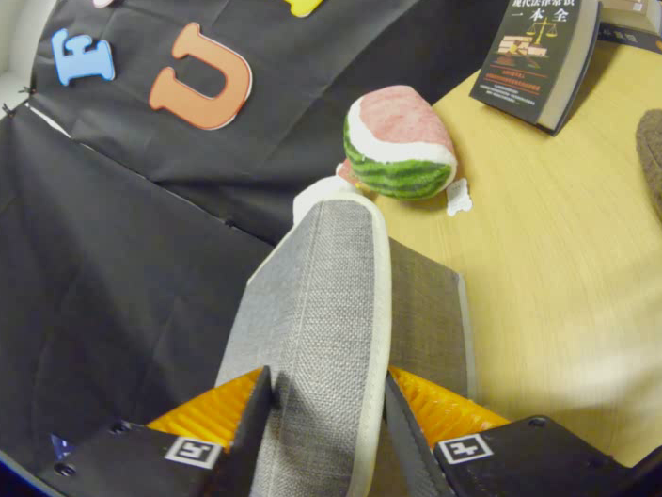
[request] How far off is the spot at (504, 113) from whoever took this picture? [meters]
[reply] approx. 0.364 meters
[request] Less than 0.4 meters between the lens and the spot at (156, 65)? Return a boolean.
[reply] false
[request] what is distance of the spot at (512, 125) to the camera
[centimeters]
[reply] approx. 34.2 centimeters
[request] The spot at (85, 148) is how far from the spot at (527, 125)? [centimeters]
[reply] approx. 131.8 centimeters
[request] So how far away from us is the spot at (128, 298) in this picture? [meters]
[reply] approx. 0.794 meters
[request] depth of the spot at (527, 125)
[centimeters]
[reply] approx. 31.8 centimeters
